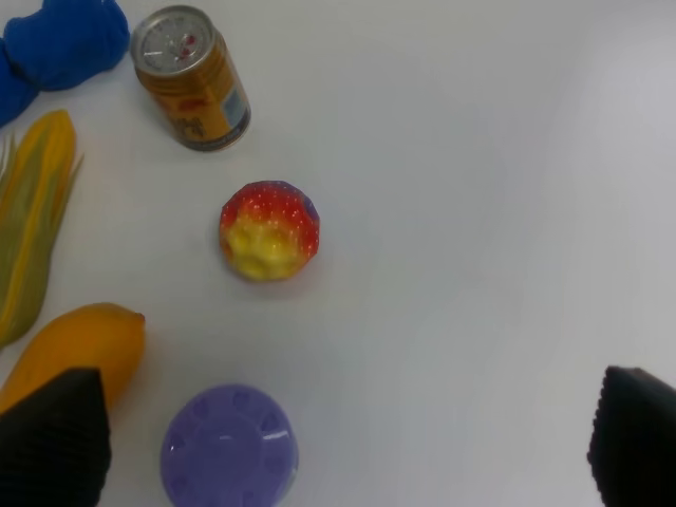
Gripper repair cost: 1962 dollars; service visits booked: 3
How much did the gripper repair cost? The gripper repair cost 1962 dollars.
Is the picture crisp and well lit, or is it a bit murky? It is evenly lit but slightly soft, with the dark shapes at the lower edges looking blurry.
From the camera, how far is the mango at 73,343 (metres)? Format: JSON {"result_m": 0.371}
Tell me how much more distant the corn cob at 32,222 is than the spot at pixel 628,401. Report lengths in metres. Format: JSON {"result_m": 0.321}
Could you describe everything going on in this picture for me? A handful of colourful objects sit on a plain white surface, mostly toward the left: something blue and soft-looking, a brownish-gold drink can, a corn cob, an orange-yellow fruit-like item, a red and yellow dotted ball and a round purple object. Dark gripper fingers poke in at the lower left and lower right. The right side of the surface is mostly empty.
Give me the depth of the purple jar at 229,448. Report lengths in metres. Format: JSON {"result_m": 0.329}
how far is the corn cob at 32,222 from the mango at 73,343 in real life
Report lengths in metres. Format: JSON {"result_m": 0.108}
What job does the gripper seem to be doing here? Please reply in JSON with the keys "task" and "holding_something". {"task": "appears to be positioned over a tabletop of assorted objects, possibly to pick one up", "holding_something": false}
